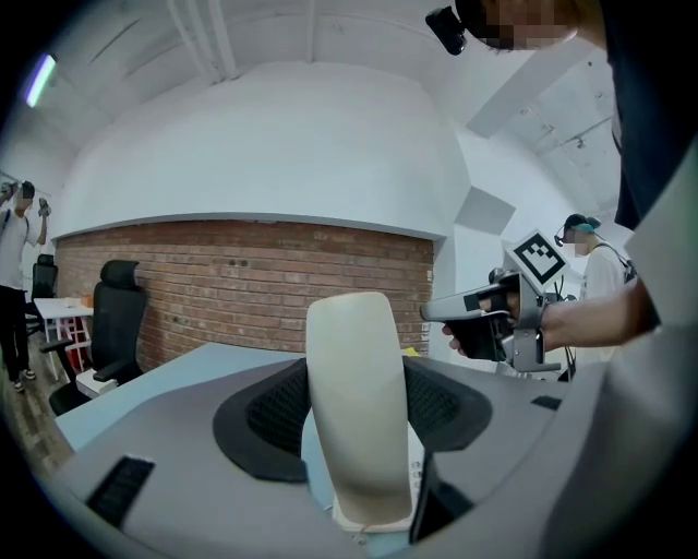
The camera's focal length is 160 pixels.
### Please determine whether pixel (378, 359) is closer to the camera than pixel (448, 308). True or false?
true

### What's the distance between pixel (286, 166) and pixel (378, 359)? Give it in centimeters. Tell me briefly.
distance from pixel (286, 166) to pixel (378, 359) is roughly 93.1 cm

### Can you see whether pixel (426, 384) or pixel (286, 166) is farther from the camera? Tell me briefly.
Checking pixel (426, 384) against pixel (286, 166), the farther from the camera turns out to be pixel (286, 166).

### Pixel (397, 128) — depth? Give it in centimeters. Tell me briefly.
Measured from the camera, pixel (397, 128) is 83.7 cm away.

